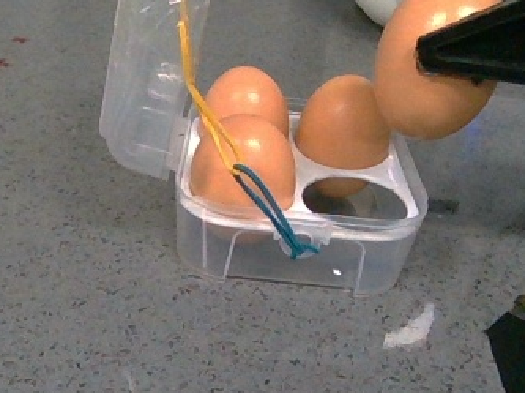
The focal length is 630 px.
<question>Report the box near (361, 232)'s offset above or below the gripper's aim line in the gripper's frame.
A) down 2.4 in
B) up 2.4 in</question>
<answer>A)</answer>
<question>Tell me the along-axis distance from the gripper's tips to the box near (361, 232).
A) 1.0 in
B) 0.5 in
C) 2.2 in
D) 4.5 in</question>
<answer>D)</answer>
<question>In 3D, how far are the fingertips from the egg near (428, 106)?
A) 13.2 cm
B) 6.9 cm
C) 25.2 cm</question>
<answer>A)</answer>
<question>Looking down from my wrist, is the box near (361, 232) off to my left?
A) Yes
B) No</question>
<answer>B)</answer>
